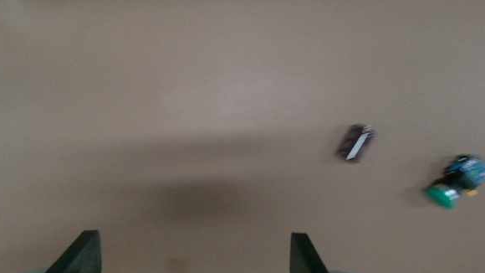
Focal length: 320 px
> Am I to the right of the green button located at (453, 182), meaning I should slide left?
no
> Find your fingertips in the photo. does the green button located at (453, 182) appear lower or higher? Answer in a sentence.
In the photo, the green button located at (453, 182) appears higher than the fingertips.
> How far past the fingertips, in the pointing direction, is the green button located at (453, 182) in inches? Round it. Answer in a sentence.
In the gripper's forward direction, the gap from the tips to the green button located at (453, 182) measures 11 in.
